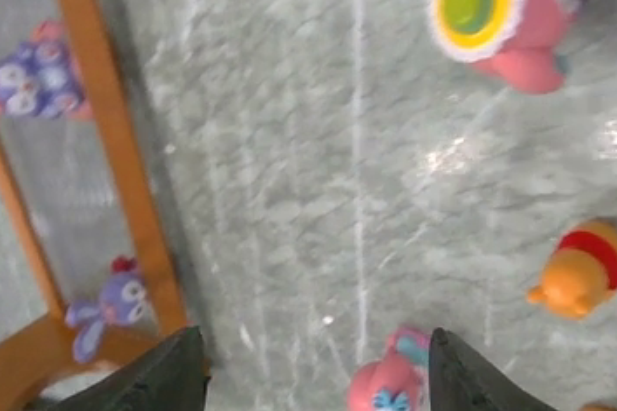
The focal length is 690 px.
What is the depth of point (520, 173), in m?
0.29
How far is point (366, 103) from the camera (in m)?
0.32
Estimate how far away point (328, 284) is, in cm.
39.7
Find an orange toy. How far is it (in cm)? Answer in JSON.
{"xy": [588, 269], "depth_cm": 25.0}
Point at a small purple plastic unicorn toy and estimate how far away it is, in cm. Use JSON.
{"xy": [37, 80], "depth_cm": 40.3}
